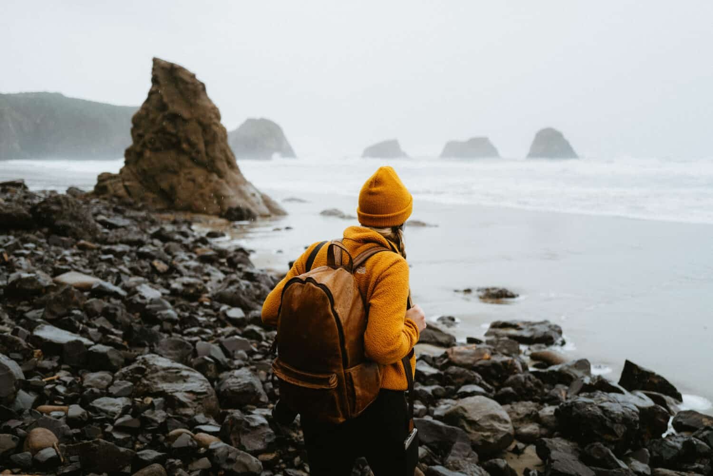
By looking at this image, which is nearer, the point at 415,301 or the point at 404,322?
the point at 404,322

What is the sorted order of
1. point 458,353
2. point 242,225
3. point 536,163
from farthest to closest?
point 536,163
point 242,225
point 458,353

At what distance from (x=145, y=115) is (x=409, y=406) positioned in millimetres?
20925

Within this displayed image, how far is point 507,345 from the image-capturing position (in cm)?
626

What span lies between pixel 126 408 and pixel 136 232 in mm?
8301

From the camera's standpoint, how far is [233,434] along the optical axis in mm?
3486

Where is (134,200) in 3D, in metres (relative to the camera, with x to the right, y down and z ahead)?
(-8.58, -1.43, 18.70)

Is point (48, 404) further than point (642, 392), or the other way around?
point (642, 392)

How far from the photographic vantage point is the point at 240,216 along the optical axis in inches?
717

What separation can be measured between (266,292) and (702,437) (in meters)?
5.88

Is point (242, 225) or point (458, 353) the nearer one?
point (458, 353)

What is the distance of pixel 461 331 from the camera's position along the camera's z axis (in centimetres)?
716

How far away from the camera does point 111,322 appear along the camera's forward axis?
205 inches

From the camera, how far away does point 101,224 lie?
11938mm

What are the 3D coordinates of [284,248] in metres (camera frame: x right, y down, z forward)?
(-1.91, 0.28, 12.97)

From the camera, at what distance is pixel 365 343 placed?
1.94 m

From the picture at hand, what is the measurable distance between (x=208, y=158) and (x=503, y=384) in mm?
17283

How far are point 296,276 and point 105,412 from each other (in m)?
2.52

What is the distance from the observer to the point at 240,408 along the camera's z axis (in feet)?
13.2

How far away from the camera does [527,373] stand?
5289 mm

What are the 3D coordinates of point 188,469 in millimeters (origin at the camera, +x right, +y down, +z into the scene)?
(-1071, 1480, 3098)

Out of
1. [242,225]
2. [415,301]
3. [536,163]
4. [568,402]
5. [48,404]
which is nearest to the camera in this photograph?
[48,404]

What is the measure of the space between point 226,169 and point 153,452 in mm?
17978
